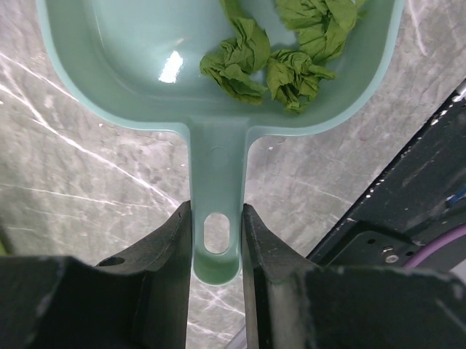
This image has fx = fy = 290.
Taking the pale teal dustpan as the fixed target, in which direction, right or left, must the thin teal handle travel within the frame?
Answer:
Left.
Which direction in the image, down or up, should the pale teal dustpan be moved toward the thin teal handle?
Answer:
Down.
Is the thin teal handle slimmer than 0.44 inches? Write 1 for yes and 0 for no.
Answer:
0
